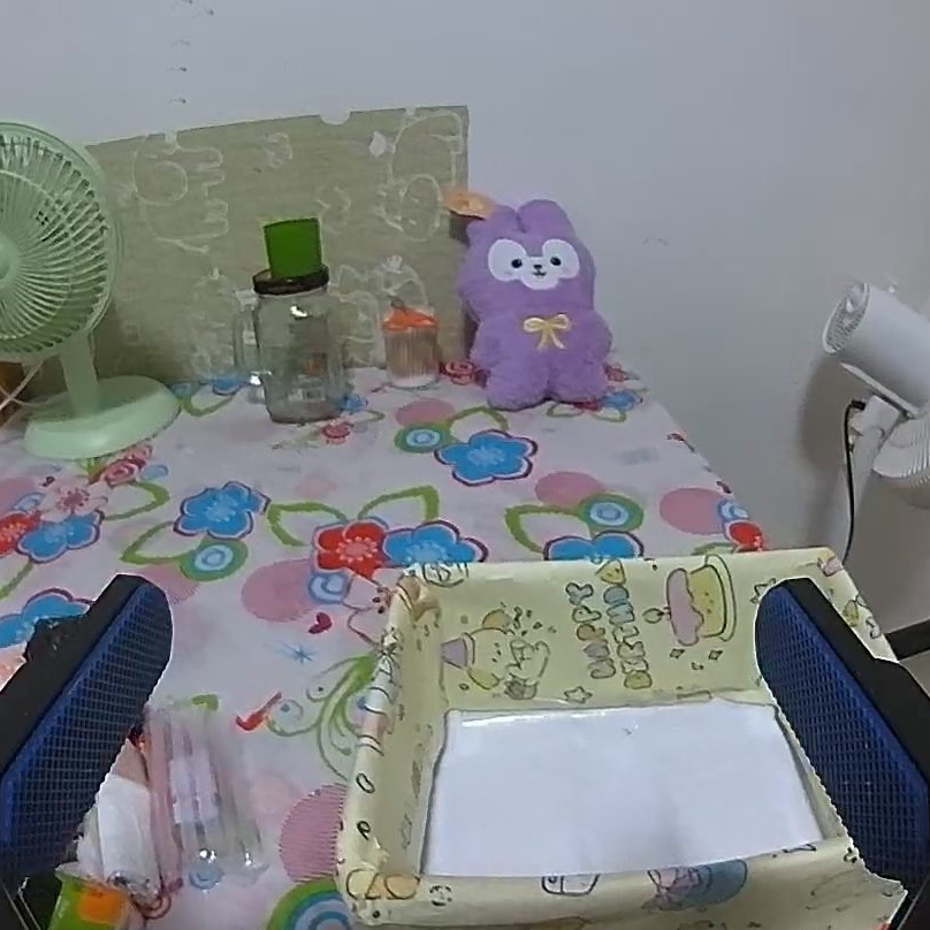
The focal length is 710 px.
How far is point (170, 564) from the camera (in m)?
0.459
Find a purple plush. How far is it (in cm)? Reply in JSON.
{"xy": [527, 275], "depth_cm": 67.7}
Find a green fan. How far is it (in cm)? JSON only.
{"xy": [9, 218], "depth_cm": 48.2}
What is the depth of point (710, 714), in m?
0.305
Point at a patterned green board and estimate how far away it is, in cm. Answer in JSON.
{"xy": [195, 197], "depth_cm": 71.4}
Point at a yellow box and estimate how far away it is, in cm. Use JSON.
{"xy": [572, 634], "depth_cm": 29.6}
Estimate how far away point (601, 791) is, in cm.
27.3
